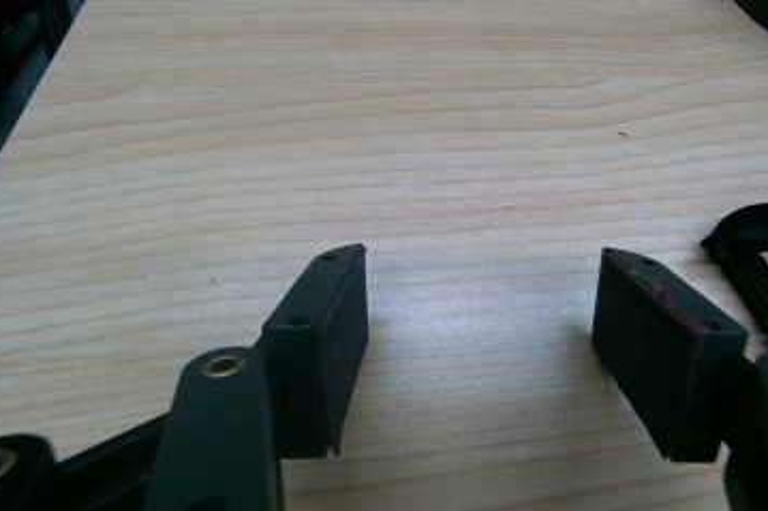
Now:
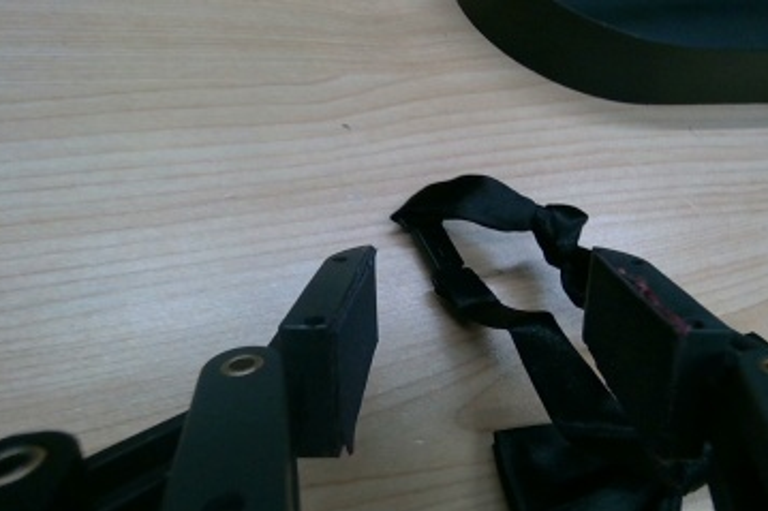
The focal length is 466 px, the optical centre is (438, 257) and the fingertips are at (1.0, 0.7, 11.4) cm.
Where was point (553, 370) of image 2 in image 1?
out of view
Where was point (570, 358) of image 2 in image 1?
out of view
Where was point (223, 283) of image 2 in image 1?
[508, 304]
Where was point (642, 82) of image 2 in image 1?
out of view
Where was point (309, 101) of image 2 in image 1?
[578, 106]
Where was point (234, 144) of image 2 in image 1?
[504, 149]
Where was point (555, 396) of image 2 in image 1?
out of view
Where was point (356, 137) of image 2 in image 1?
[636, 147]
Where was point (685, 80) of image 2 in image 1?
out of view
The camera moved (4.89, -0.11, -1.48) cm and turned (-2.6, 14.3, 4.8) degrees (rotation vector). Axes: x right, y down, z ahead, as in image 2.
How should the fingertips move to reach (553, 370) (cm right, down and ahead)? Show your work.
Match in image 1: out of view, so can't triangulate
Estimated depth ≈ 10.2 cm
Right of the camera = (x - centre x) · depth / focal length = (553 - 438) · 10.2 / 466 = 2.5 cm
Down from the camera = (y - centre y) · depth / focal length = (370 - 257) · 10.2 / 466 = 2.5 cm
Offset = (right, down, depth) - fingertips = (2.5, 2.5, 10.2) - (1.0, 0.7, 11.4) = (1.5, 1.8, -1.2) cm
Is that point where the fingertips would close? maybe
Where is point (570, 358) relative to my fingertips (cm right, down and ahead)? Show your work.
Match in image 1: out of view, so can't triangulate
Estimated depth ≈ 10.3 cm
Right of the camera = (x - centre x) · depth / focal length = (570 - 438) · 10.3 / 466 = 2.9 cm
Down from the camera = (y - centre y) · depth / focal length = (358 - 257) · 10.3 / 466 = 2.2 cm
Offset = (right, down, depth) - fingertips = (2.9, 2.2, 10.3) - (1.0, 0.7, 11.4) = (1.9, 1.5, -1.1) cm
Is that point where the fingertips would close? maybe
